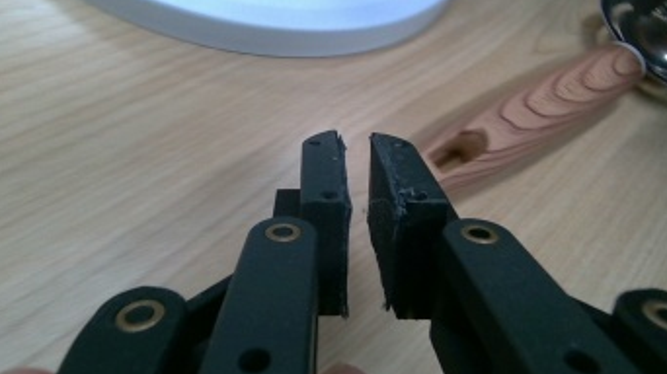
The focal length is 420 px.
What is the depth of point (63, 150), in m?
0.109
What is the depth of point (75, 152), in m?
0.109
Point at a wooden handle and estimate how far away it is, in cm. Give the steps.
Location: (554, 104)
Endpoints: (521, 87), (550, 139)
Size in pixels = √((550 - 521)² + (139 - 87)²) = 60 px
Physical size ≈ 2.0 cm
Depth = focal length · physical size / size in pixels = 420 · 2.0 / 60 = 14.0 cm
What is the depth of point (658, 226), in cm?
15.1
